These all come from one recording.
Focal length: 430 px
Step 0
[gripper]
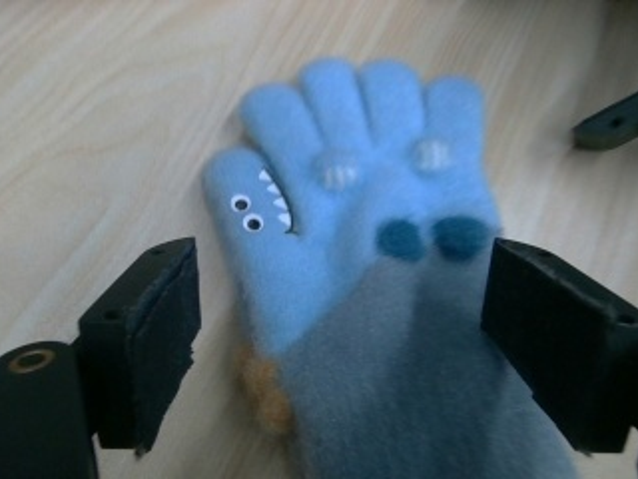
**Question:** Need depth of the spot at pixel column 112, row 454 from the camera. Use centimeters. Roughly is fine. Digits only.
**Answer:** 9

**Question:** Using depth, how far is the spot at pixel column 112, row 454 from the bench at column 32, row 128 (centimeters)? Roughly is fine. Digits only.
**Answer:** 10

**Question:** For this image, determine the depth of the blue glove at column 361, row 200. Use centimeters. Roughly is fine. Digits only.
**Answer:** 13

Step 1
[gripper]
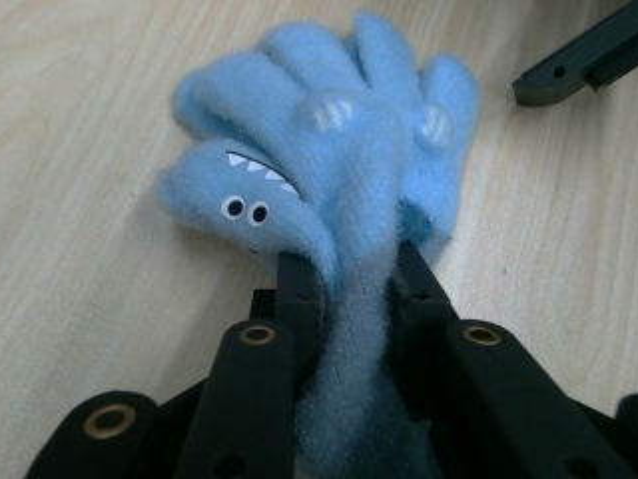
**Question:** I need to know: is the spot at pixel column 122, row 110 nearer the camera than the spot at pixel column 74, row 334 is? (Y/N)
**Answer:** N.

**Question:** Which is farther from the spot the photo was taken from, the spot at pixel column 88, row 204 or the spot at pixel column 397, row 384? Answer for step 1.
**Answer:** spot at pixel column 88, row 204

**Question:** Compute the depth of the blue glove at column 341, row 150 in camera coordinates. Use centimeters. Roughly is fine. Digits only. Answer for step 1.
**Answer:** 9

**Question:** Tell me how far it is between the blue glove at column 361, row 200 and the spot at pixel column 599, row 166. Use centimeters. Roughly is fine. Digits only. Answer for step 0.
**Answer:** 10

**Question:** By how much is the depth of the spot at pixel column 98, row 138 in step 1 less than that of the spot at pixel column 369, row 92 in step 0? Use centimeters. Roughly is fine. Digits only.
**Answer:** 3

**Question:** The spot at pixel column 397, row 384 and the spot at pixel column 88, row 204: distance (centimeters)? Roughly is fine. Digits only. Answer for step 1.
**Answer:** 9

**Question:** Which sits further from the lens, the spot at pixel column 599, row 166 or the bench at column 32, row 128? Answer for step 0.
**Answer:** spot at pixel column 599, row 166

